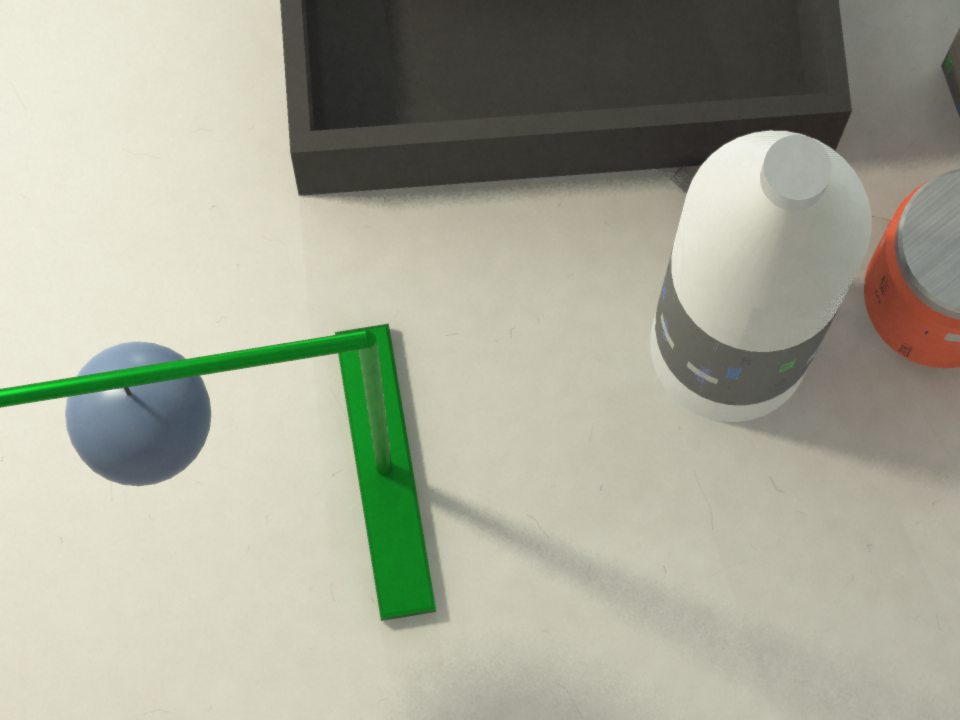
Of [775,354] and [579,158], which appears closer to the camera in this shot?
[775,354]

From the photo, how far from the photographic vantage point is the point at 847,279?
49.42 inches

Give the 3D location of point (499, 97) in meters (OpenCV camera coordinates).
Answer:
(0.011, -0.147, 1.520)

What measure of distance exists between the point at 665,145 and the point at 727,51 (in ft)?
0.286

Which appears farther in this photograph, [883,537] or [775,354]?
[883,537]

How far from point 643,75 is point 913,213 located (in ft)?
0.661

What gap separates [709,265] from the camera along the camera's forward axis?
4.107ft

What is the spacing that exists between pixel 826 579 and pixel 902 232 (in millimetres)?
197

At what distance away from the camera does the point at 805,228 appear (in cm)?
121.5

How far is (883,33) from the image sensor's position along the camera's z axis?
1533mm

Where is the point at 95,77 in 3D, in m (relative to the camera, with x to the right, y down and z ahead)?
(-0.217, -0.159, 1.525)

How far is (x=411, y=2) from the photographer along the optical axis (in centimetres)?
153.3

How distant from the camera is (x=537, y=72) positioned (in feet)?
4.998

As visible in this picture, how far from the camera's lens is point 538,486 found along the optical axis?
1.469 m

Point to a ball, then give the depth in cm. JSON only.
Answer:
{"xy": [139, 420], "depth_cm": 121.1}

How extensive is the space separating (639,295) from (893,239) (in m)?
0.156

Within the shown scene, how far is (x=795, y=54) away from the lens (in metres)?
1.527
